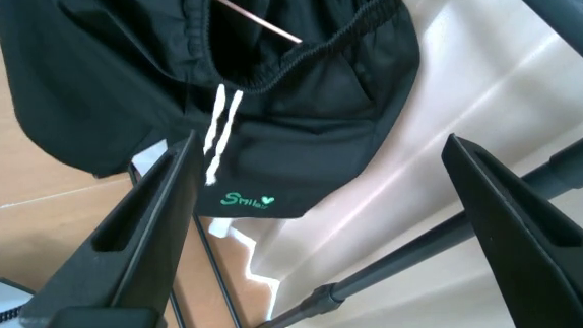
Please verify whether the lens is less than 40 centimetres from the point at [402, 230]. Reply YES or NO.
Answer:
NO
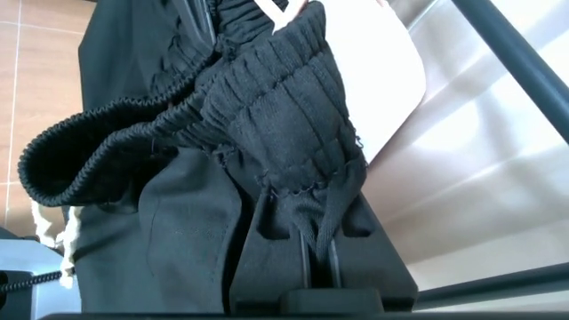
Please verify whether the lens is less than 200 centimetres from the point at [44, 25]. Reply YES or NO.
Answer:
YES
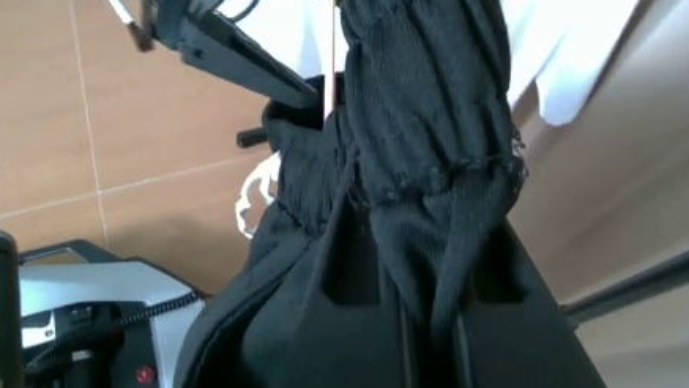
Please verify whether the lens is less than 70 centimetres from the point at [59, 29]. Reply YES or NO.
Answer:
NO
